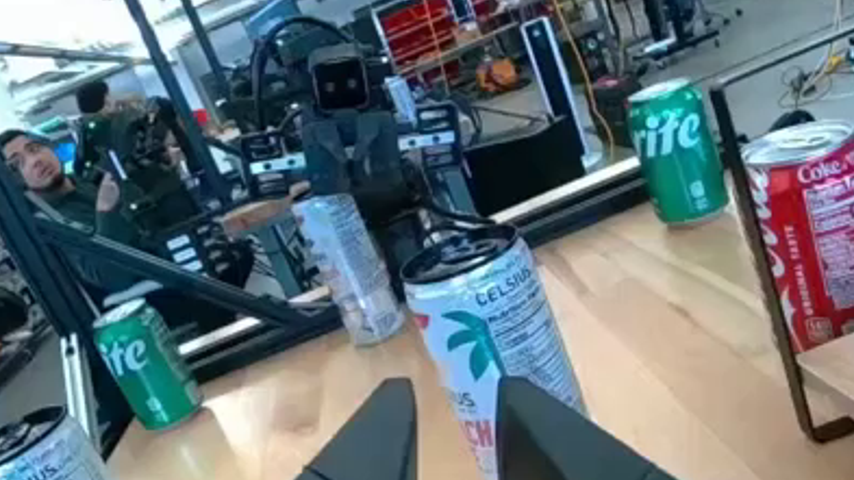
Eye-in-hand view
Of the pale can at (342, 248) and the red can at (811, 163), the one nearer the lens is the red can.
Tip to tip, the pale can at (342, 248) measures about 149 millimetres.
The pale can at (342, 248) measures 57 millimetres across.
